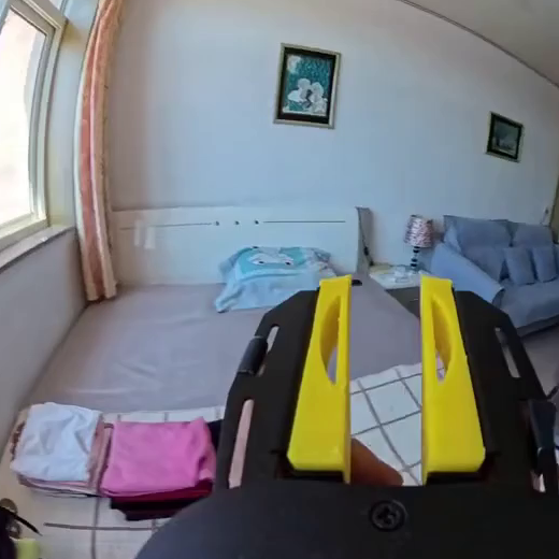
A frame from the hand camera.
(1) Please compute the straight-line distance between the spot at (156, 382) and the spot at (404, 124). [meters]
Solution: 3.78 m
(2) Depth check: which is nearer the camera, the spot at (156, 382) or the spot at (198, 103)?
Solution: The spot at (156, 382)
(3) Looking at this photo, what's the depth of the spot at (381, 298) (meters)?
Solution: 3.01 m
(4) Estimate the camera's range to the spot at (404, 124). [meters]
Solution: 3.29 m
